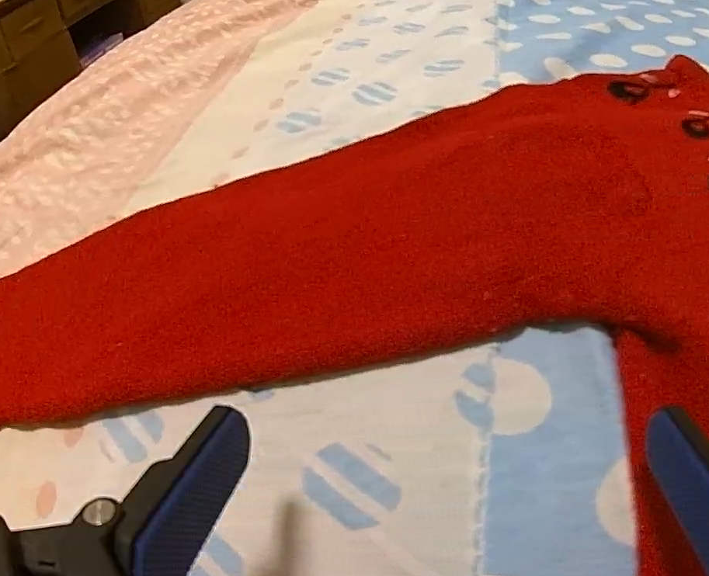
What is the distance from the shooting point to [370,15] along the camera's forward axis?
17.11 inches

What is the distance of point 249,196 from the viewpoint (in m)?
0.234

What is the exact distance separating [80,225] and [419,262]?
21.3 cm

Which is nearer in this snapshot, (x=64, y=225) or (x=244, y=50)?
(x=64, y=225)

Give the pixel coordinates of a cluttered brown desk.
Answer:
(39, 16)

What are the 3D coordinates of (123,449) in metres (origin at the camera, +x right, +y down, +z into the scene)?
(-0.087, 0.058, 0.152)

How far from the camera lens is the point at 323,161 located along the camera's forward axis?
24.6cm

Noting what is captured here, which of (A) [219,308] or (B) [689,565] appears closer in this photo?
(B) [689,565]

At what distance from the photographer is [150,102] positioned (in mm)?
355

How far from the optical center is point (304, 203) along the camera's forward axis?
220 millimetres

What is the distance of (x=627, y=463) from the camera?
0.115m

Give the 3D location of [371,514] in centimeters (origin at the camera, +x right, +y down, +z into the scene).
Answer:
(0.3, 6.5, 12.5)

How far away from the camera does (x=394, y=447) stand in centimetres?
13.8

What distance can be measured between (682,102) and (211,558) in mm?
341

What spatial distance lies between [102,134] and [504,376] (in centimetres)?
34.8

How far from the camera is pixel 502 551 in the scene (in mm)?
109

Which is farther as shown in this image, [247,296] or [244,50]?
[244,50]

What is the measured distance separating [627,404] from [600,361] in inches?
0.89
